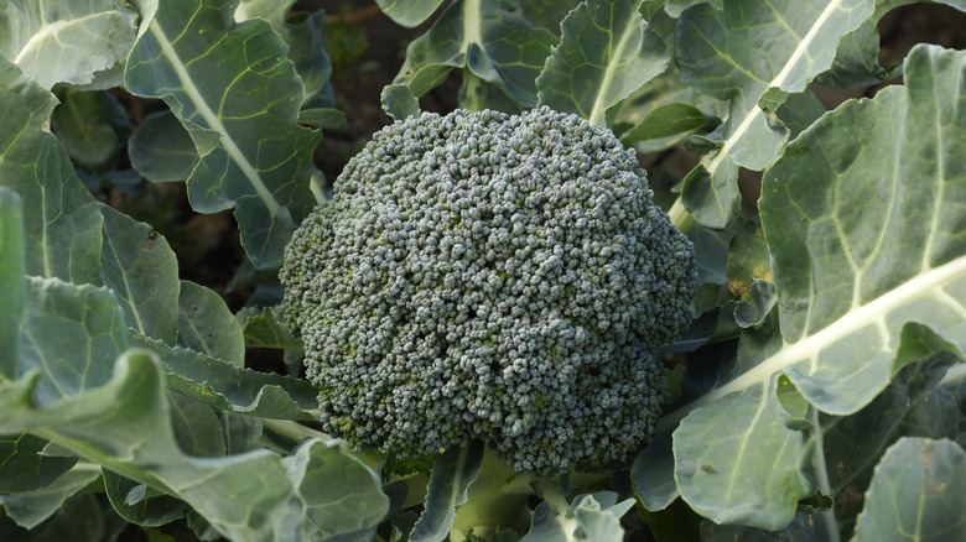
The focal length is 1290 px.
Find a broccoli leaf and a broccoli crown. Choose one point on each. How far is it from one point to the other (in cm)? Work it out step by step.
Broccoli leaf: pixel (232, 382), depth ≈ 49.7 cm
Broccoli crown: pixel (489, 290), depth ≈ 47.9 cm
Difference in the image plane ≈ 10.5 cm
Depth difference = 49.7 - 47.9 = 1.8 cm
Straight-line distance = √(difference in the image plane² + depth difference²) = √(10.5² + 1.8²) = 10.7 cm
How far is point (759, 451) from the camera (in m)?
0.459
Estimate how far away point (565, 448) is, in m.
0.491
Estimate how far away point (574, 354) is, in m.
0.481
